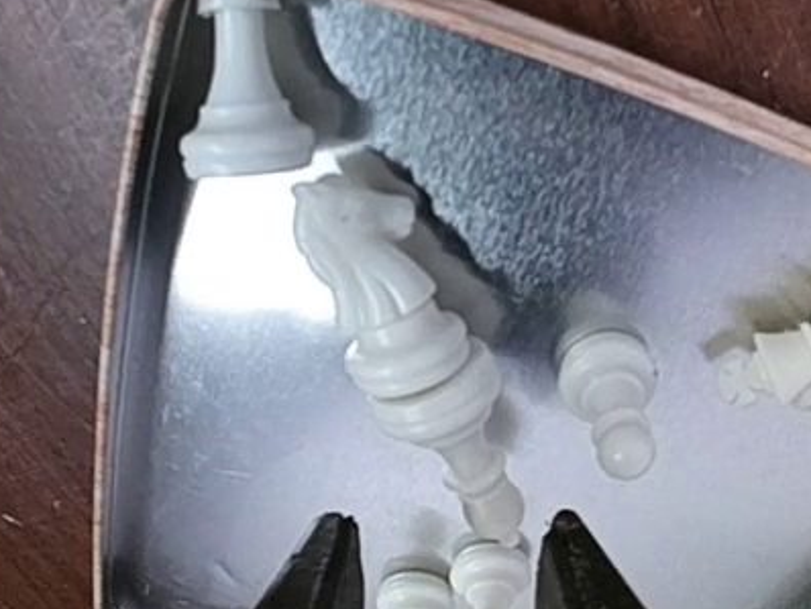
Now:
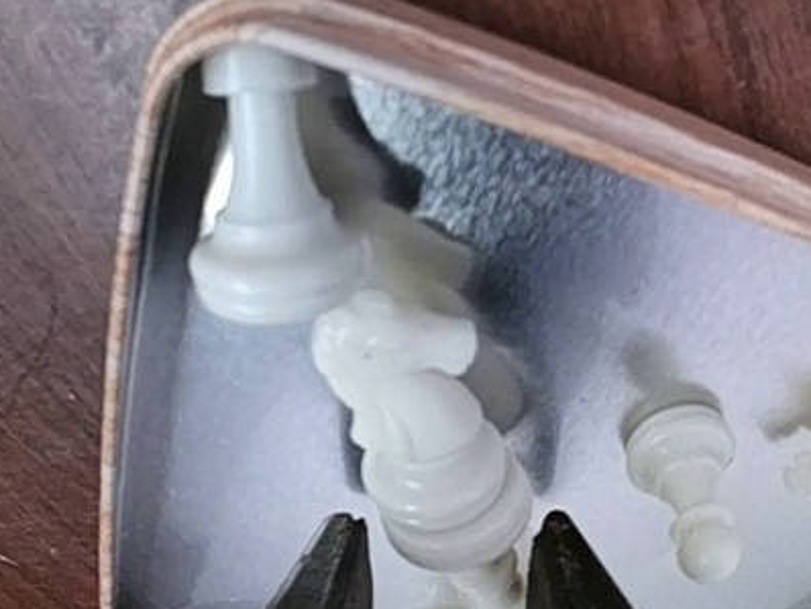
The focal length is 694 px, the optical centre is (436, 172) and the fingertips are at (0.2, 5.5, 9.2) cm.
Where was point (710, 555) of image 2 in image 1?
[624, 450]
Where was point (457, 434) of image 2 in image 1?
[418, 293]
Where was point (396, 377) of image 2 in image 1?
[366, 241]
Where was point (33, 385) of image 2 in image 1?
[50, 312]
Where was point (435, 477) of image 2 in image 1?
[404, 332]
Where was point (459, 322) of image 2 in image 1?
[402, 196]
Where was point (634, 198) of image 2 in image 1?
[536, 103]
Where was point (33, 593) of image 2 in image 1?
[37, 561]
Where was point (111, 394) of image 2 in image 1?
[113, 268]
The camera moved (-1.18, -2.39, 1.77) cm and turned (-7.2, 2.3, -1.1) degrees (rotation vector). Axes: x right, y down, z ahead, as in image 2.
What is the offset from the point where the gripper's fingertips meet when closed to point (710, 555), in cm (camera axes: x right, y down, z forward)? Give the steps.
In image 1: (624, 450)
Lens distortion: too large to triangulate
Estimated depth ≈ 7.4 cm
Right of the camera ≈ 3.5 cm
Down from the camera ≈ 4.8 cm
Offset = (right, down, depth) − fingertips = (3.5, 4.8, 7.4) − (0.2, 5.5, 9.2) = (3.3, -0.7, -1.8) cm
Would closing now pinch that exact spot? maybe
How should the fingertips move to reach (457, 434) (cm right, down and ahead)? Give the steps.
In image 1: (418, 293)
Lens distortion: small
Corrected for the turn = (418, 293) rotated by (7.2, -2.3, 1.1) degrees = (389, 204)
Parallax in y = 204 − 434 = -230 px
Pixels from centre = 204 − 172 = 32 px
Depth = (focal length × move down − pixels from centre × move ahead) / parallax = (694 × (-2.39) − 32 × 1.77) / (-230) = (-1658.66 − 56.64) / (-230) = -1715.3 / (-230) = 7.5 cm
Right of the camera ≈ 0.2 cm
Down from the camera ≈ 3.0 cm
Offset = (right, down, depth) − fingertips = (0.2, 3.0, 7.5) − (0.2, 5.5, 9.2) = (0.0, -2.5, -1.7) cm
Would closing now pinch that exact spot? no
